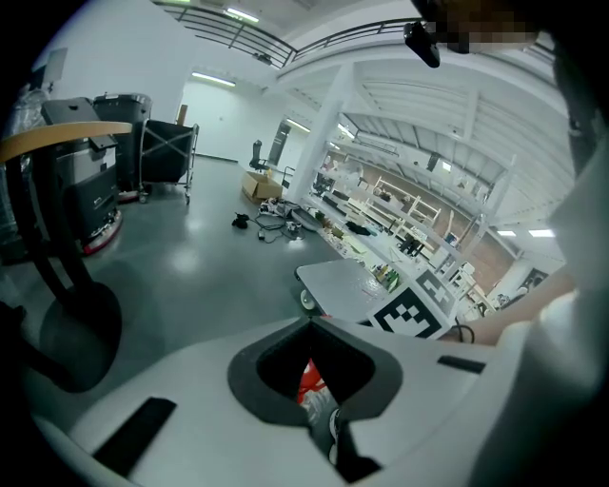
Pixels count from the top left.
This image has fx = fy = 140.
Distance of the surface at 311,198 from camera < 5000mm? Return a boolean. true
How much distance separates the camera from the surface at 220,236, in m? Roughly 1.079m.
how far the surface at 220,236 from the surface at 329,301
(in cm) Looks like 98.3cm.
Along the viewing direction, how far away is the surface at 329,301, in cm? Its depth is about 71.9cm.
